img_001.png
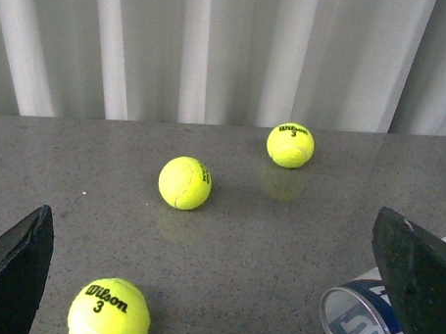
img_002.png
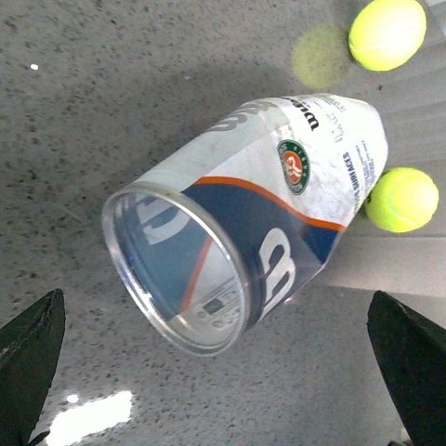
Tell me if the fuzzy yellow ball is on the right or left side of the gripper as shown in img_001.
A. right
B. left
B. left
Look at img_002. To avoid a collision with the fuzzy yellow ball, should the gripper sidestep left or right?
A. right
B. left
B. left
